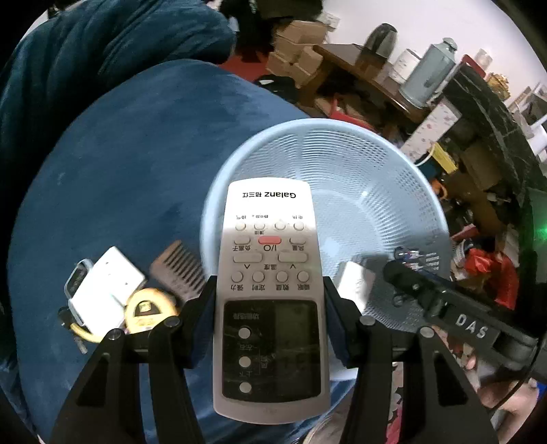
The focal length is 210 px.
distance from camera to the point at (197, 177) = 25.2 cm
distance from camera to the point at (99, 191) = 22.9 cm
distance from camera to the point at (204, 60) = 42.7 cm
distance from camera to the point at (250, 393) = 7.3 cm
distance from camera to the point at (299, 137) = 21.5 cm
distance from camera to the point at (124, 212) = 22.5 cm
